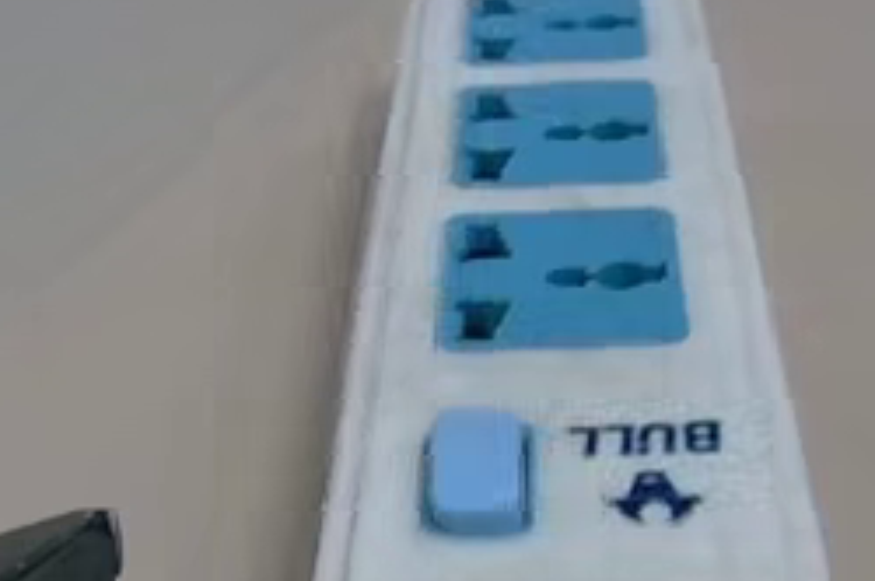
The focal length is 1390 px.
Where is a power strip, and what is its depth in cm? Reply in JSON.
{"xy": [572, 533], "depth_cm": 15.7}
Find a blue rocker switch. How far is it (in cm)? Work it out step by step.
Location: (481, 446)
Edges: (425, 472), (530, 472)
Size in the image = 530 - 425 = 105 px
Real size ≈ 1.2 cm
Distance = focal length * real size / size in the image = 1390 * 1.2 / 105 = 15.9 cm
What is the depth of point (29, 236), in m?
0.278
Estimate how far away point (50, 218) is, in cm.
28.2
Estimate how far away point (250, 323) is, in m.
0.249
